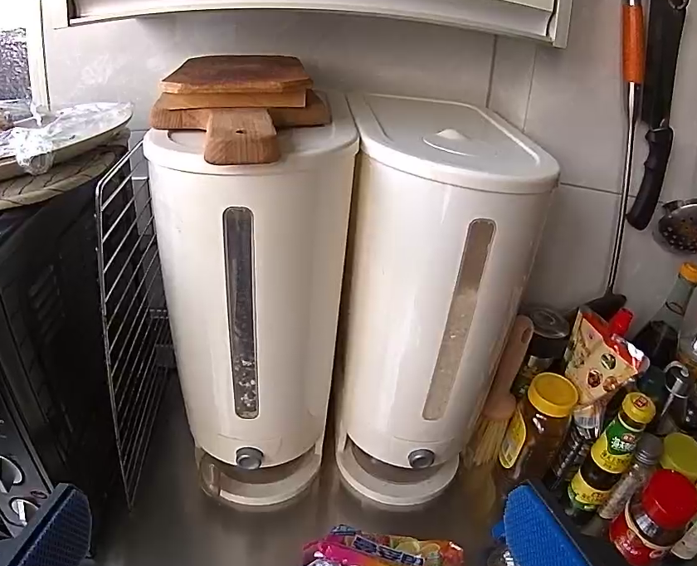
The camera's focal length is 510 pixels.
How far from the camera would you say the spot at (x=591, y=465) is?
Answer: The depth is 500 millimeters.
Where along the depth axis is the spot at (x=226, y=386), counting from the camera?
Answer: About 429 millimeters.
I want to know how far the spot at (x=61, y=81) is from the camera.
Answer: About 559 millimeters from the camera.
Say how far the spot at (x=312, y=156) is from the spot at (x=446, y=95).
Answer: Approximately 339 millimeters.
